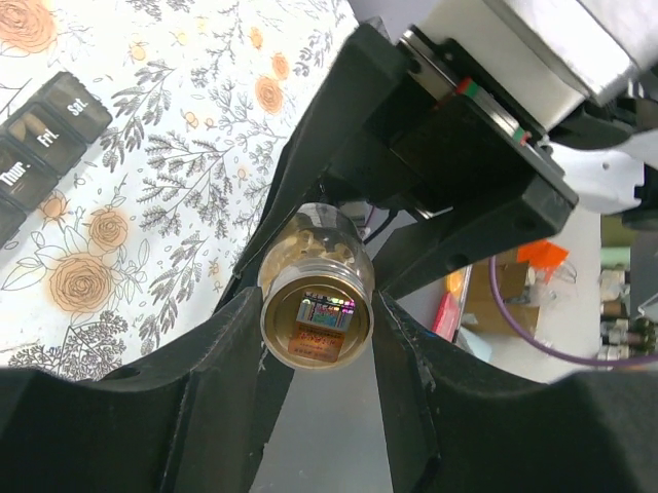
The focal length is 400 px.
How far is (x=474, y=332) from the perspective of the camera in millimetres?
2263

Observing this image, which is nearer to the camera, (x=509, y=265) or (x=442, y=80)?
(x=442, y=80)

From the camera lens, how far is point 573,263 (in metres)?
2.303

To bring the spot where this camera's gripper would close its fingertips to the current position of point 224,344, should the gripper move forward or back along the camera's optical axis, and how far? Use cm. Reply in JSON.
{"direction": "back", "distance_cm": 5.5}

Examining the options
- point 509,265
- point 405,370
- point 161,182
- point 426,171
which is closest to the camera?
point 405,370

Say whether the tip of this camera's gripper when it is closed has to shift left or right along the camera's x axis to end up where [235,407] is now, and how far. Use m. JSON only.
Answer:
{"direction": "left", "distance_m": 0.021}

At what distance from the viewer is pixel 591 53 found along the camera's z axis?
0.090m

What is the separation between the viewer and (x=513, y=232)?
0.488 feet

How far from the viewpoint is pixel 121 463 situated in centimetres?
5.4

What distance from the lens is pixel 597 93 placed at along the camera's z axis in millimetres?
93

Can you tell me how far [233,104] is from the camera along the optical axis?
381mm

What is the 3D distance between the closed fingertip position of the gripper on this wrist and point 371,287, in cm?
2.7

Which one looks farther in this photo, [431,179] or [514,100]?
[431,179]

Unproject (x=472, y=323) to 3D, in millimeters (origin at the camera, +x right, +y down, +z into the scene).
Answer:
(838, 403, 2225)

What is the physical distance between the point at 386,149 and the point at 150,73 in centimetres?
23.1

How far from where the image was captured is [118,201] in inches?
11.52

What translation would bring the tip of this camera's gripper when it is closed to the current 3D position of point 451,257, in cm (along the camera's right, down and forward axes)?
(5.6, -1.5, 1.9)

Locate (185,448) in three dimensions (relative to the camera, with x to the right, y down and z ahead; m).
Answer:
(-0.023, 0.034, 0.069)

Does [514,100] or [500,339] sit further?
[500,339]

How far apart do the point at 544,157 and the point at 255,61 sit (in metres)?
0.333

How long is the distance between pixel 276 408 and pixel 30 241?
27.4cm

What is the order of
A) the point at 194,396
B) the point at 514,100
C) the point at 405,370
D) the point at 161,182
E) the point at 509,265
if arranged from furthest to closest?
1. the point at 509,265
2. the point at 161,182
3. the point at 514,100
4. the point at 405,370
5. the point at 194,396

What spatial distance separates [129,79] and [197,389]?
298mm

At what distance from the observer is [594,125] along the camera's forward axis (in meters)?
0.208

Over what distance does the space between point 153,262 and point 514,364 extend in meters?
2.316

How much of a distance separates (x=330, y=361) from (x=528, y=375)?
93.80 inches

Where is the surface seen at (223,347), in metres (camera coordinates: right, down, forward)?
(-0.023, 0.023, 0.093)
